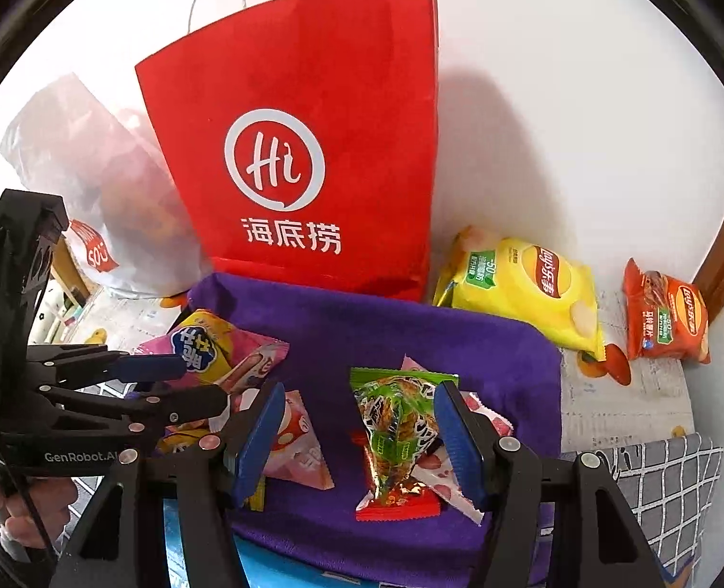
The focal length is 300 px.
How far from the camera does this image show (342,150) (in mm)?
169

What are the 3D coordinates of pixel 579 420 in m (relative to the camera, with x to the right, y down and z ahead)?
(0.193, 0.108, 0.189)

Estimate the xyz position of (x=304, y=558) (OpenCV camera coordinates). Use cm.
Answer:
(-3.3, 15.4, 11.7)

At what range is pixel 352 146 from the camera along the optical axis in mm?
165

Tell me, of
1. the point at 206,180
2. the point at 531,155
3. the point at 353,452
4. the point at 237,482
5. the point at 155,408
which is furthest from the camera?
the point at 531,155

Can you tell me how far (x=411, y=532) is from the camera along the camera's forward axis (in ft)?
0.48

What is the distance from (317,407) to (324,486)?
0.213 feet

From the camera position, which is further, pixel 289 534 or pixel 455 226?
pixel 455 226

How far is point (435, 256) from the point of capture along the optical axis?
32.9 centimetres

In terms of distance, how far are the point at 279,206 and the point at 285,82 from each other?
0.327 feet

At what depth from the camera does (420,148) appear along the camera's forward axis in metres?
0.15

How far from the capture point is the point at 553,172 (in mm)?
244

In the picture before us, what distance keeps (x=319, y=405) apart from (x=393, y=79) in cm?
22.9

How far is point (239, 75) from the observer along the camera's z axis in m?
0.14

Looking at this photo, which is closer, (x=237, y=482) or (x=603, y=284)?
(x=237, y=482)

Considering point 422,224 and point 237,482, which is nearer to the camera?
point 237,482

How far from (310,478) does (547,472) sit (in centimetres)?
16.4

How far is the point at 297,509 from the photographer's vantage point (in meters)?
0.16

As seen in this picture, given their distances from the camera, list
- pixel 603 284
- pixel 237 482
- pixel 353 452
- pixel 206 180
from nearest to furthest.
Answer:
pixel 237 482, pixel 353 452, pixel 206 180, pixel 603 284

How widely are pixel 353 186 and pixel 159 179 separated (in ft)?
0.78

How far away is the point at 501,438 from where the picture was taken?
2.87 inches

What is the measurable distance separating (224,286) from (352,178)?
18.7 cm

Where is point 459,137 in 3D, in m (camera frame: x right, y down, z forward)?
(0.097, -0.158, 0.254)
